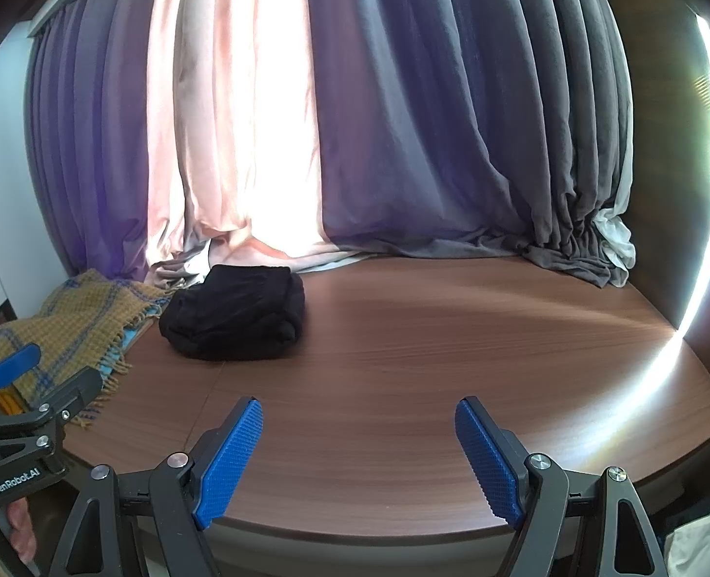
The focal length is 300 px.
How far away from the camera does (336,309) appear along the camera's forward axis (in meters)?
0.58

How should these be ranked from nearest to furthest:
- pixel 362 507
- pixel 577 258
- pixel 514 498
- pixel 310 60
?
pixel 514 498 < pixel 362 507 < pixel 310 60 < pixel 577 258

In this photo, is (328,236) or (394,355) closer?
(394,355)

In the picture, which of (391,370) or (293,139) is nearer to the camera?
(391,370)

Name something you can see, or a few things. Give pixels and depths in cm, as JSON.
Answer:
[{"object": "table", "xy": [428, 346], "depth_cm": 47.2}]

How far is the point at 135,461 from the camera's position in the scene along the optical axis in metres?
0.28

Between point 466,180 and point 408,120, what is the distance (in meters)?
0.20

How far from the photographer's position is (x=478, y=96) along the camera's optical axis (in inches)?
20.73

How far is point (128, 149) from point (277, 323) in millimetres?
660

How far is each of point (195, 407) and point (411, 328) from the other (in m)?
0.37

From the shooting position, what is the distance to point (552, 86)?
1.421ft

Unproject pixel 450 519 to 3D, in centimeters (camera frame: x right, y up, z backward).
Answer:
(9.3, -21.9, -21.7)

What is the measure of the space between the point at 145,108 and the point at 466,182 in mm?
811

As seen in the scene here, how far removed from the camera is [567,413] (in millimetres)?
325

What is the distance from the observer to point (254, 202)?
26.06 inches

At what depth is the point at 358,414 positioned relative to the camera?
1.167ft

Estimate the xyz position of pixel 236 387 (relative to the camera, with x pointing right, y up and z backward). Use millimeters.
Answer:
(-176, -143, -406)

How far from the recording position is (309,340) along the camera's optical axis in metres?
0.50
